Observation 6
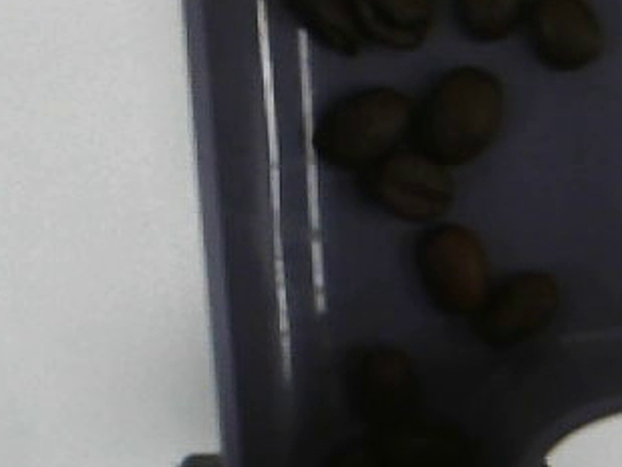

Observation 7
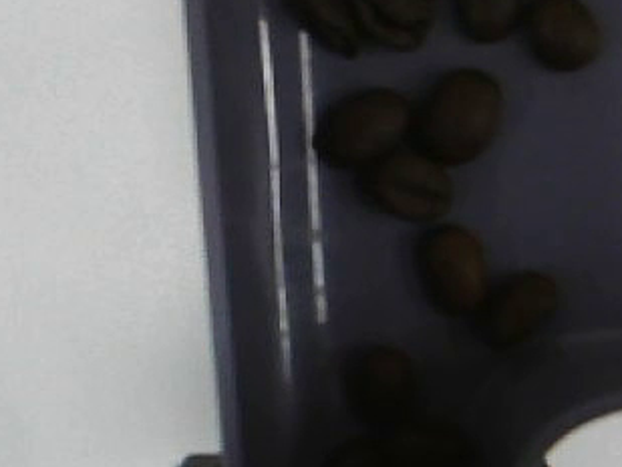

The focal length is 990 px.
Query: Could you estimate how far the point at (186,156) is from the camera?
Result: 0.189 m
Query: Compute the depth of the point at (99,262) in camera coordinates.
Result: 0.190 m
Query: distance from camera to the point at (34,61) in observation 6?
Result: 0.188 m
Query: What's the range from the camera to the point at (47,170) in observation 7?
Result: 0.189 m
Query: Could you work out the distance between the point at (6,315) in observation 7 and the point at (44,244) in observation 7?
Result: 0.015 m
